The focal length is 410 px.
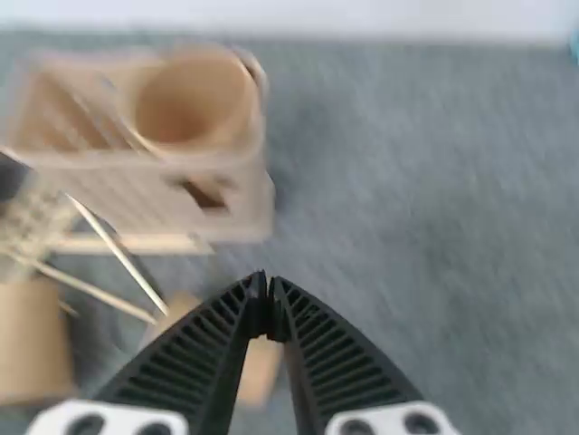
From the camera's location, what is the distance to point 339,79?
423 mm

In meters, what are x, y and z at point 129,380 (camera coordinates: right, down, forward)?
(-0.031, 0.034, 0.083)

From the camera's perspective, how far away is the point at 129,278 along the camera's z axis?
36.3 centimetres

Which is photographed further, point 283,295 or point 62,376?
point 62,376

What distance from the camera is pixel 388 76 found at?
0.420 meters

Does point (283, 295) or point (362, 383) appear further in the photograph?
point (283, 295)

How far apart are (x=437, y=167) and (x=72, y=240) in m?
0.344

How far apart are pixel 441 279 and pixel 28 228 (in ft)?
1.242

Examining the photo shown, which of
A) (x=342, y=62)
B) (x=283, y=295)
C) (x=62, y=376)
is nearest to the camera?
(x=283, y=295)

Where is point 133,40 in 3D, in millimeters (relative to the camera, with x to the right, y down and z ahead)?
(-175, -198, 475)

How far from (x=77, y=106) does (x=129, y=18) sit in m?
0.232

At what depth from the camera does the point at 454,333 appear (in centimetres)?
33.7

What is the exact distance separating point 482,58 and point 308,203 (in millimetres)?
238

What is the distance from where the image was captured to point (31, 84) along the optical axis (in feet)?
0.836

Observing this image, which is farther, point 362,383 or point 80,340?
point 80,340

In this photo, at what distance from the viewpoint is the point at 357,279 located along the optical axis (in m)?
0.355

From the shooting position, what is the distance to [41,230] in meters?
0.386

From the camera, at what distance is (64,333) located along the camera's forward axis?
33.2 centimetres

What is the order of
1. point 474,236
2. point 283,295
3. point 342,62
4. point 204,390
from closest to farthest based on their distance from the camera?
point 204,390 < point 283,295 < point 474,236 < point 342,62

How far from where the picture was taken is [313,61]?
432 millimetres

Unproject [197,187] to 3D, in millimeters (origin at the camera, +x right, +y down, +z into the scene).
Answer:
(-60, -17, 277)

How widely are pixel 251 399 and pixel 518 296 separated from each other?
23.3cm

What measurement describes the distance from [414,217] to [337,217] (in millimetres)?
69
